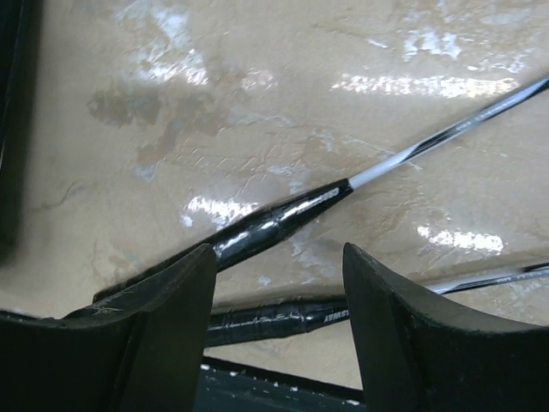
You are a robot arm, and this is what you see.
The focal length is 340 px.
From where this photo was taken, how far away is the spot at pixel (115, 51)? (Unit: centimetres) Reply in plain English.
Measured from the camera, the spot at pixel (115, 51) is 23 centimetres away.
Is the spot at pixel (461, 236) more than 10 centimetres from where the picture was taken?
Yes.
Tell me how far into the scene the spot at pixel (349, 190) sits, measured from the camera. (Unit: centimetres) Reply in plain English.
The spot at pixel (349, 190) is at a depth of 20 centimetres.
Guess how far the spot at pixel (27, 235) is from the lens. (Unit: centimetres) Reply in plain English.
From the lens, the spot at pixel (27, 235) is about 28 centimetres away.
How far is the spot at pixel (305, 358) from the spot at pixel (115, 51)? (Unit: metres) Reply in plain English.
The distance from the spot at pixel (305, 358) to the spot at pixel (115, 51) is 0.25 metres.
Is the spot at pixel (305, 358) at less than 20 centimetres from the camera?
No.
